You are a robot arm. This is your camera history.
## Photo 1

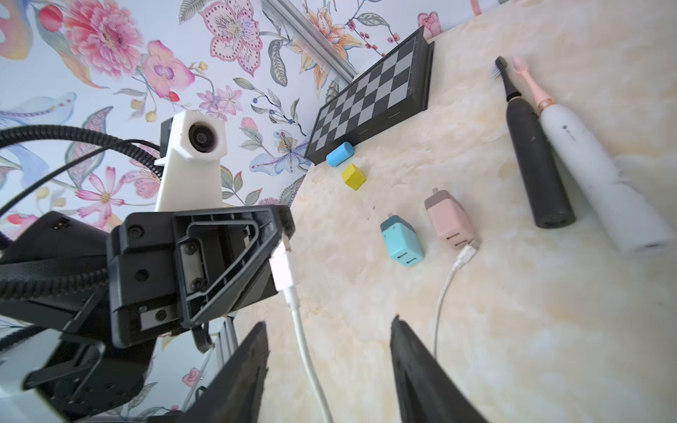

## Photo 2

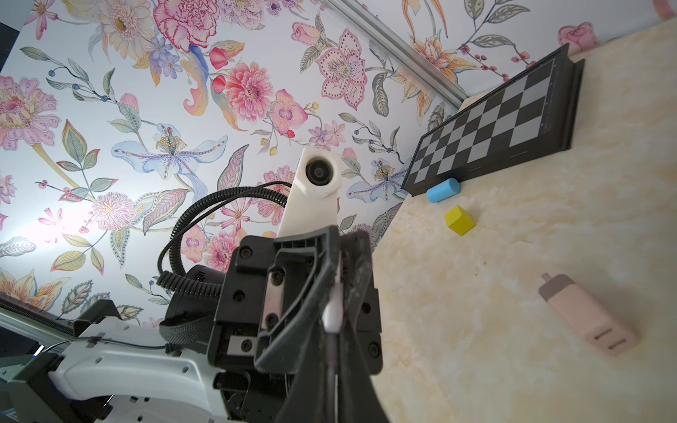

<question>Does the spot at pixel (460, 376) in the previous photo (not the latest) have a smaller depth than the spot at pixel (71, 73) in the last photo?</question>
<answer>yes</answer>
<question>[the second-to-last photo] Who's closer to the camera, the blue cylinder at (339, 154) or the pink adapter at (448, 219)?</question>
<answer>the pink adapter</answer>
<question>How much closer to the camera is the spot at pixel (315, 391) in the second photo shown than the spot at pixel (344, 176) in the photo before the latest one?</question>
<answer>36.8 centimetres</answer>
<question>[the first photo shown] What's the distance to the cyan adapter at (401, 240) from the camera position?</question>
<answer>26.4 centimetres</answer>
